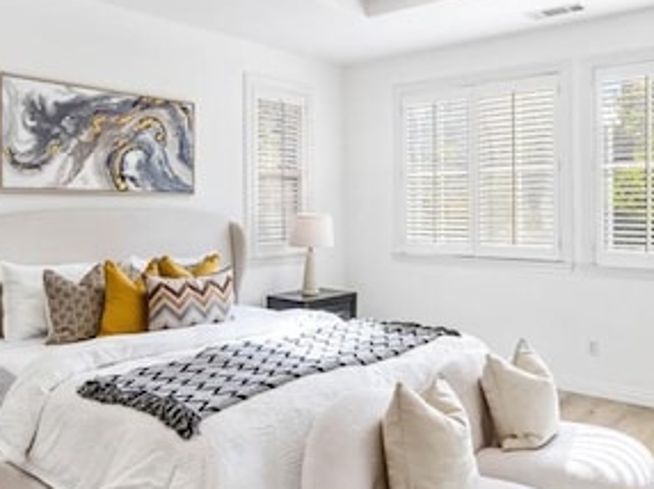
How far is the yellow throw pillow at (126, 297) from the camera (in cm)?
348.0
